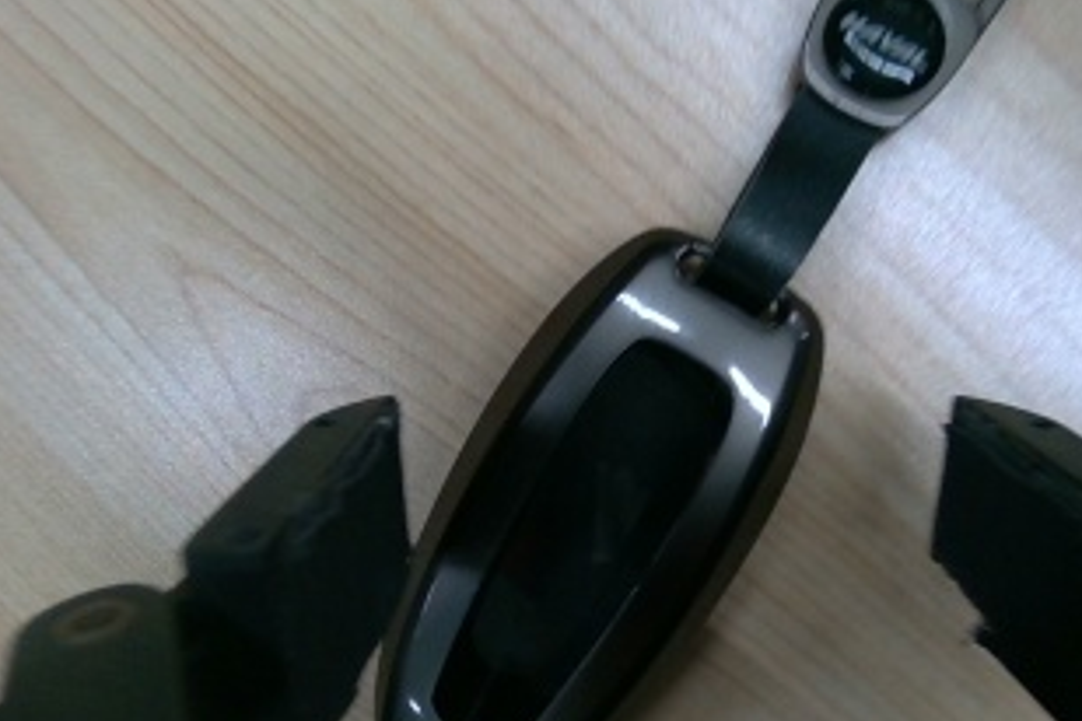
(1) In the real world, how wide is the black strap at <821, 145>? Answer in meters.
Solution: That'd be about 0.011 metres.
(2) Roughly how far is the black strap at <821, 145> from the key fob at <635, 442> in the actual scene? Answer in meters.
Solution: roughly 0.047 metres
(3) The black strap at <821, 145> length? Answer in meters.
Solution: It's about 0.029 metres long.
